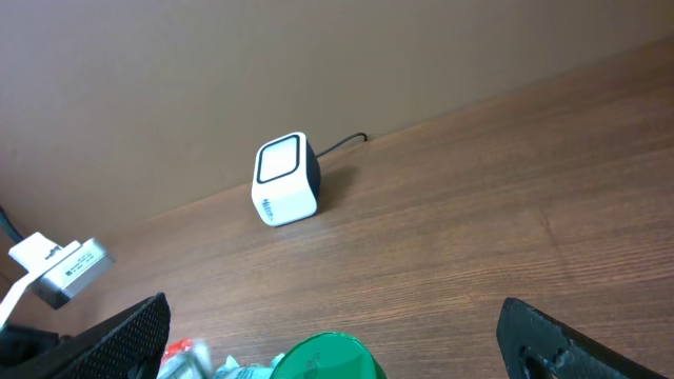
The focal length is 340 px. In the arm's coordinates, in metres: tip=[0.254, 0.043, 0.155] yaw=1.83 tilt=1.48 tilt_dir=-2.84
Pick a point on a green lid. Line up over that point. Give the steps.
Green lid: pixel (331, 357)
Spot straight below the gripper: below the image
Gap right in the image ≈ -0.040 m
Gap up in the image ≈ 0.051 m
Image right, in the arm's axes = (cos(yaw), sin(yaw)) = (cos(1.83), sin(1.83)) = (-0.256, 0.967)
Image up, in the arm's axes = (-sin(yaw), cos(yaw)) = (-0.967, -0.256)
Move = gap right · image right + gap up · image up = -0.040 · (-0.256, 0.967) + 0.051 · (-0.967, -0.256) = (-0.039, -0.052) m
Goal = tip + move = (0.254, 0.043) + (-0.039, -0.052) = (0.215, -0.009) m
Length of the move = √((-0.039)² + (-0.052)²) = 0.065 m
Lined up before the move (within 0.02 m)? 0.065 ≥ 0.02, so no
